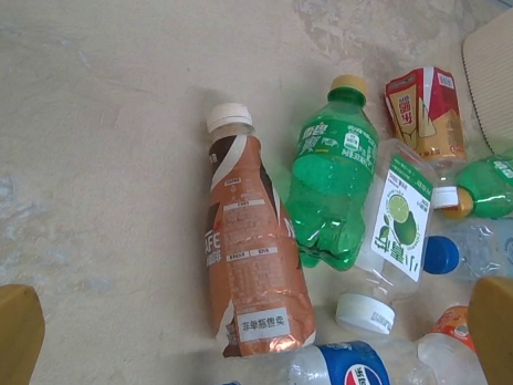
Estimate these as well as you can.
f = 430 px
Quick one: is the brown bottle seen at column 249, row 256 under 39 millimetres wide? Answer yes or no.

no

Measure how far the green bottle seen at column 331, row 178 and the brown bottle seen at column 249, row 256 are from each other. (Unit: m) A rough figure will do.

approx 0.09 metres

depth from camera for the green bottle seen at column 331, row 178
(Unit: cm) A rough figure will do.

Roughly 30 centimetres.

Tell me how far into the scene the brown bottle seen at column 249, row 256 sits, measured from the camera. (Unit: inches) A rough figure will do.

Maybe 10 inches.

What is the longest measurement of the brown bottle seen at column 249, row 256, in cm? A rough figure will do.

close to 16 centimetres

